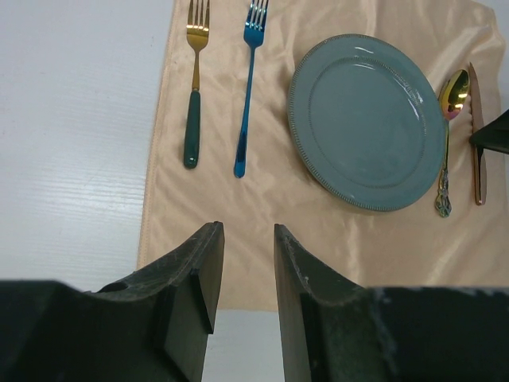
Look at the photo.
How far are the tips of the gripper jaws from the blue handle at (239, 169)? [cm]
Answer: approx. 18.2 cm
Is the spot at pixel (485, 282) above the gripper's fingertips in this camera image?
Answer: no
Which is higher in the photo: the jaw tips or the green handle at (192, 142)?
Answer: the green handle at (192, 142)
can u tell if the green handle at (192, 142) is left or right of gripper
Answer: left
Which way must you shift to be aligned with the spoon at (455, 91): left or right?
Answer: right
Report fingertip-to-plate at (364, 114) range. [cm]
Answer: approx. 29.2 cm
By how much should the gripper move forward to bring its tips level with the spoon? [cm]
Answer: approx. 29.3 cm
